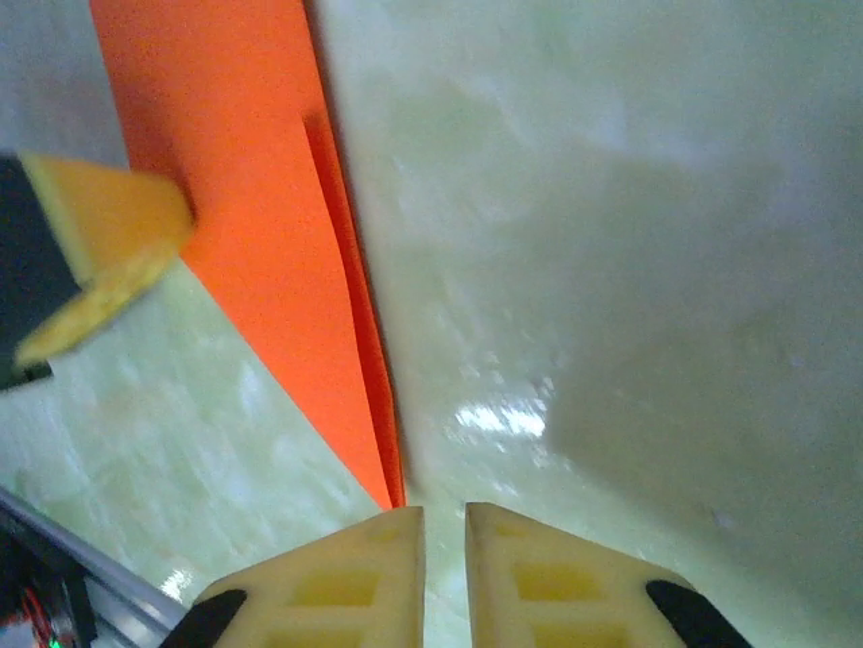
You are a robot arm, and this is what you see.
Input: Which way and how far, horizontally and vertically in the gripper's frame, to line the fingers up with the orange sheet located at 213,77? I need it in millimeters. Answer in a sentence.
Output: In the gripper's own frame, pointing the fingers straight at the orange sheet located at 213,77 calls for a shift of 62mm to the left and 74mm up.
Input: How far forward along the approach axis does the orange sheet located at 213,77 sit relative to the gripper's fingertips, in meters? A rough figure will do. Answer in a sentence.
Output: The gripper's remaining advance to be level with the orange sheet located at 213,77 is 0.09m.
